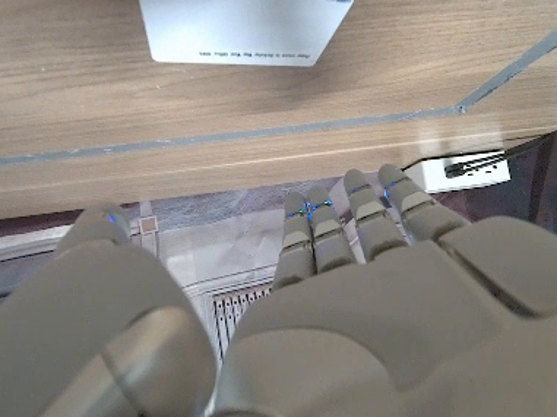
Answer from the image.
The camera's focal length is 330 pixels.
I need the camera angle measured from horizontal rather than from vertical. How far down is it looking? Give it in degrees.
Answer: 5
